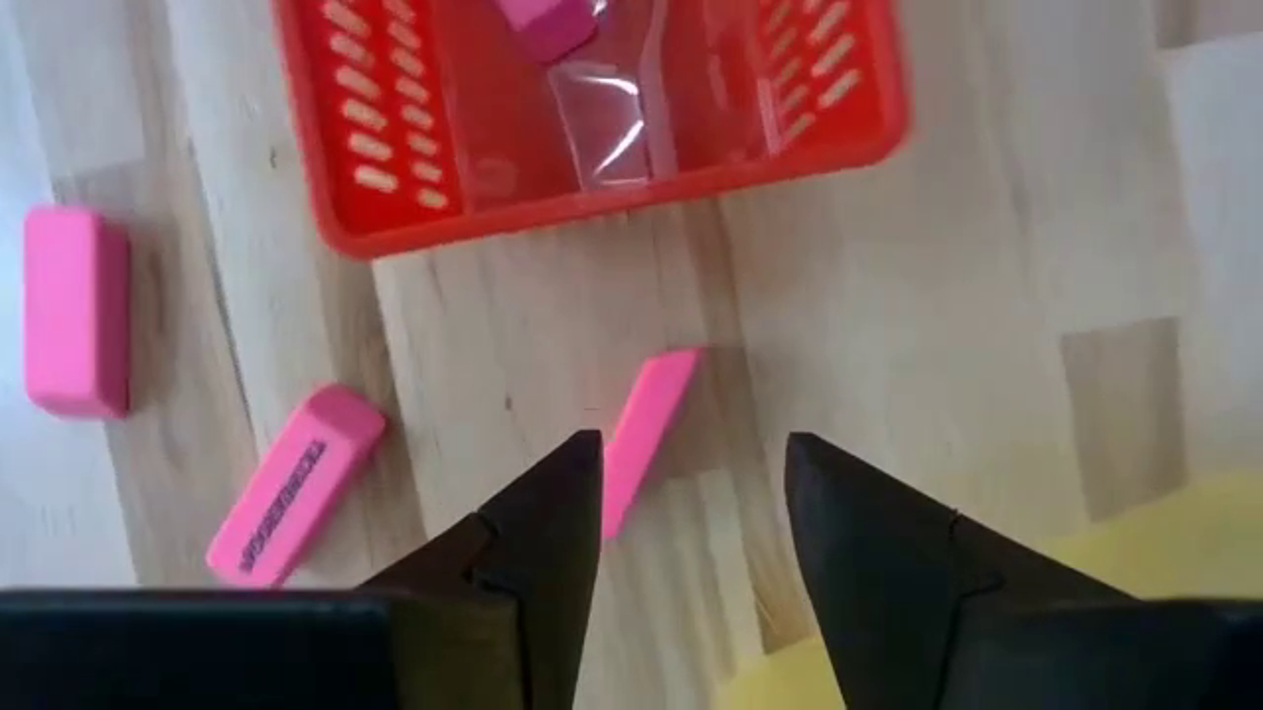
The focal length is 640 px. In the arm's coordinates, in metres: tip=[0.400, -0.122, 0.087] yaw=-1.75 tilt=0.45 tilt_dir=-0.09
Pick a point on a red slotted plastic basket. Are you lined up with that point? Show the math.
Red slotted plastic basket: at (594, 139)
Spot straight below the gripper: (684, 455)
Gap right in the picture: about -0.024 m
Gap up in the picture: about 0.086 m
Picture right, in the arm's axes = (cos(yaw), sin(yaw)) = (cos(-1.75), sin(-1.75)) = (-0.178, -0.984)
Picture up, in the arm's axes = (-sin(yaw), cos(yaw)) = (0.984, -0.178)
Move = gap right * picture right + gap up * picture up = -0.024 * (-0.178, -0.984) + 0.086 * (0.984, -0.178) = (0.089, 0.008) m
New position = tip + move = (0.400, -0.122) + (0.089, 0.008) = (0.489, -0.114) m
Distance to move = sqrt(0.089^2 + 0.008^2) = 0.089 m
Lined up (within 0.02 m)? 0.089 >= 0.02, so no
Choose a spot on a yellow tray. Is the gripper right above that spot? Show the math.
Yellow tray: at (1175, 545)
Spot straight below the gripper: (684, 455)
Gap right in the picture: about 0.134 m
Gap up in the picture: about -0.025 m
Picture right, in the arm's axes = (cos(yaw), sin(yaw)) = (cos(-1.75), sin(-1.75)) = (-0.178, -0.984)
Picture up, in the arm's axes = (-sin(yaw), cos(yaw)) = (0.984, -0.178)
Move = gap right * picture right + gap up * picture up = 0.134 * (-0.178, -0.984) + (-0.025) * (0.984, -0.178) = (-0.048, -0.127) m
New position = tip + move = (0.400, -0.122) + (-0.048, -0.127) = (0.352, -0.249) m
Distance to move = sqrt((-0.048)^2 + (-0.127)^2) = 0.136 m
Lined up (within 0.02 m)? 0.136 >= 0.02, so no
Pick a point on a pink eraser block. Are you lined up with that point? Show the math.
Pink eraser block: at (642, 438)
Spot straight below the gripper: (684, 455)
Gap right in the picture: about -0.010 m
Gap up in the picture: about 0.005 m
Picture right, in the arm's axes = (cos(yaw), sin(yaw)) = (cos(-1.75), sin(-1.75)) = (-0.178, -0.984)
Picture up, in the arm's axes = (-sin(yaw), cos(yaw)) = (0.984, -0.178)
Move = gap right * picture right + gap up * picture up = -0.010 * (-0.178, -0.984) + 0.005 * (0.984, -0.178) = (0.007, 0.009) m
New position = tip + move = (0.400, -0.122) + (0.007, 0.009) = (0.407, -0.113) m
Distance to move = sqrt(0.007^2 + 0.009^2) = 0.011 m
Lined up (within 0.02 m)? 0.011 < 0.02, so yes
